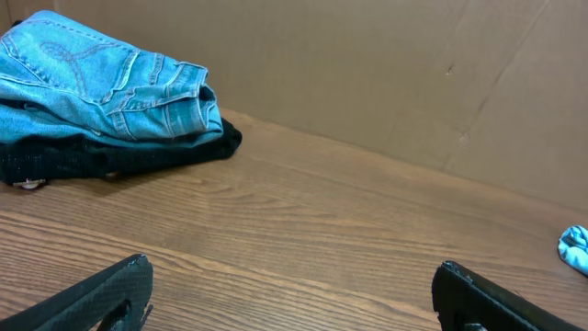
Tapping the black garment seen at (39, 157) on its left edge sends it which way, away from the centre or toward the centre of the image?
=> Toward the centre
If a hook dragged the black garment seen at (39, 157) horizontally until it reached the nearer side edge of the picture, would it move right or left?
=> Left
